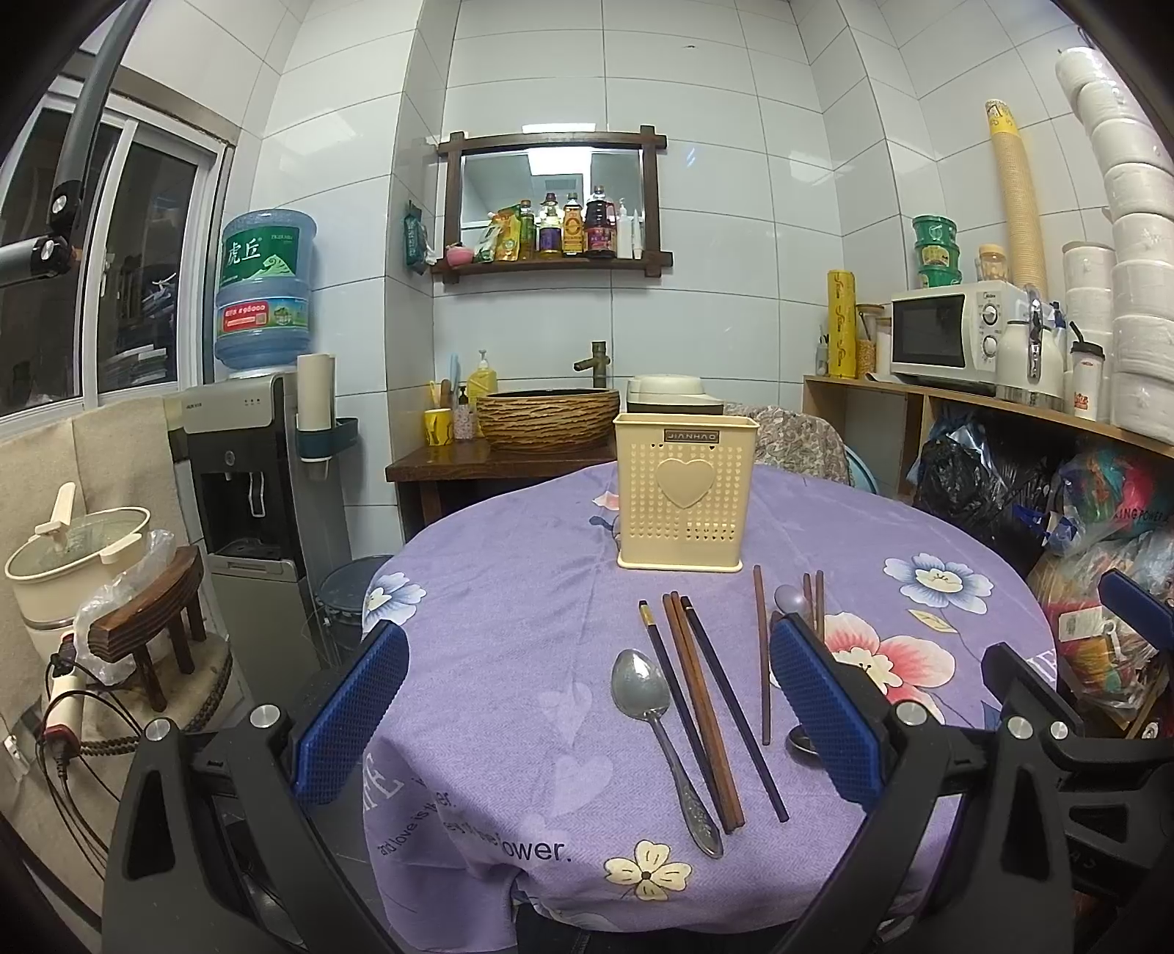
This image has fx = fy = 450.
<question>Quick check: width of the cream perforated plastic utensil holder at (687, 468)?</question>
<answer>5.1in</answer>
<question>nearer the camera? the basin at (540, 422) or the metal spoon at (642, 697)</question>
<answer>the metal spoon</answer>
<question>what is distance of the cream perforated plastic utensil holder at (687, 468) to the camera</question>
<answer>16.8in</answer>
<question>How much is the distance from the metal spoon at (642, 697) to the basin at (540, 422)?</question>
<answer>33.4in</answer>
